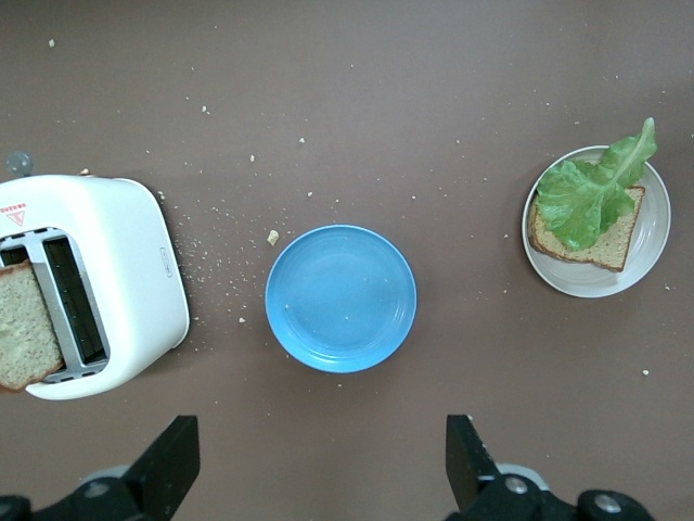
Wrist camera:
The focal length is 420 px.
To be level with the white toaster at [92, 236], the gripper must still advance 23.9 cm.
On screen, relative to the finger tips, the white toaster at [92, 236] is higher.
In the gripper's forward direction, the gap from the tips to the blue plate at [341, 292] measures 40.3 cm.
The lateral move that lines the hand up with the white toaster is 23.6 cm left.
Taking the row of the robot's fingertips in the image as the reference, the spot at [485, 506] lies below it.
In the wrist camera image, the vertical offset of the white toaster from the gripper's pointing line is 6.9 cm up.
